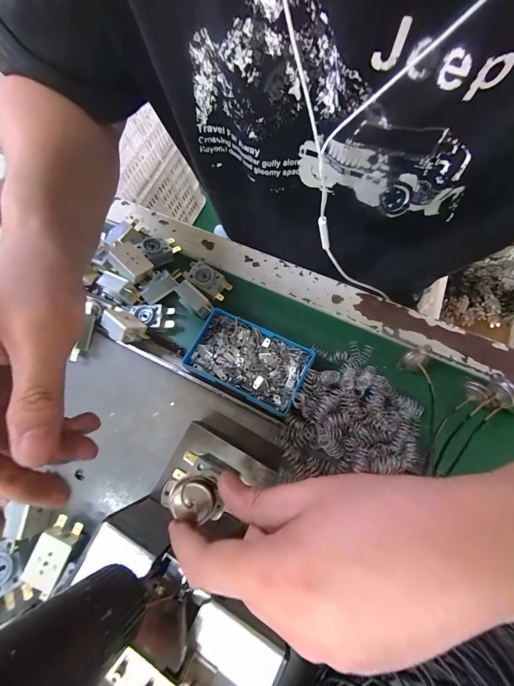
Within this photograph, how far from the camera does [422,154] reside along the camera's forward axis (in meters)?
0.189

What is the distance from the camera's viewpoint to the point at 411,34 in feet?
0.487

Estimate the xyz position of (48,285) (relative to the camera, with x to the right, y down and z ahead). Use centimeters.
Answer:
(-10.1, -2.8, 14.1)

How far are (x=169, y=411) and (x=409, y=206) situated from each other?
0.873ft

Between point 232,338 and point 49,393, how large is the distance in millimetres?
182

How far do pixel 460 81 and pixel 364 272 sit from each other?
0.540ft

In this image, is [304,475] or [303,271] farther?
[303,271]

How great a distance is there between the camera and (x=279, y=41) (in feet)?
0.562

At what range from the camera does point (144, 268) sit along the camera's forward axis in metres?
0.311

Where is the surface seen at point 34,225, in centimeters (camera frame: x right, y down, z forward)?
(-12.6, -6.6, 16.4)

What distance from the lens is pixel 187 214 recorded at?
3.830ft

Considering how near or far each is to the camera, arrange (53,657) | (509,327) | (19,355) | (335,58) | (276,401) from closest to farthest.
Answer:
(53,657)
(19,355)
(335,58)
(276,401)
(509,327)

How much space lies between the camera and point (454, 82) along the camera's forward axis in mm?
151

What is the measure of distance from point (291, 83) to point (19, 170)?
0.188m

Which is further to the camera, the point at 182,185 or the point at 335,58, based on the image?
the point at 182,185

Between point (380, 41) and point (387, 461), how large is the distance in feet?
0.906

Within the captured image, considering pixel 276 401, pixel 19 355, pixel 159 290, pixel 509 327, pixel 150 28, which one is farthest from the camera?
pixel 509 327

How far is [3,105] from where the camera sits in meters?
0.234

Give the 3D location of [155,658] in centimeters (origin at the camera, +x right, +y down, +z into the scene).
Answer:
(-4.9, 15.2, 14.0)

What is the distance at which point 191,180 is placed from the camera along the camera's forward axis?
1.098 meters

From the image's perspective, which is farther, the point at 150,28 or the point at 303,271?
the point at 303,271

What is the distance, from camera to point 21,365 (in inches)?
5.09

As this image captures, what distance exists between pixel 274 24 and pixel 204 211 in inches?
45.81
